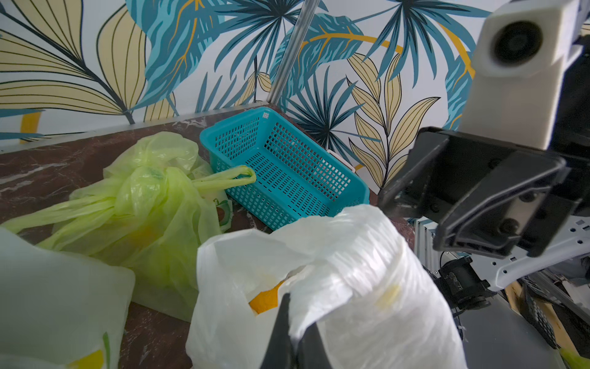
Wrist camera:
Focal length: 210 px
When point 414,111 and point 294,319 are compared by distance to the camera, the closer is point 294,319.
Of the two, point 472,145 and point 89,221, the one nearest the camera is point 472,145.
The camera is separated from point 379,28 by 63.1 centimeters.
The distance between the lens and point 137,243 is 24.3 centimeters.
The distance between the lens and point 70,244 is 21.7 centimeters.
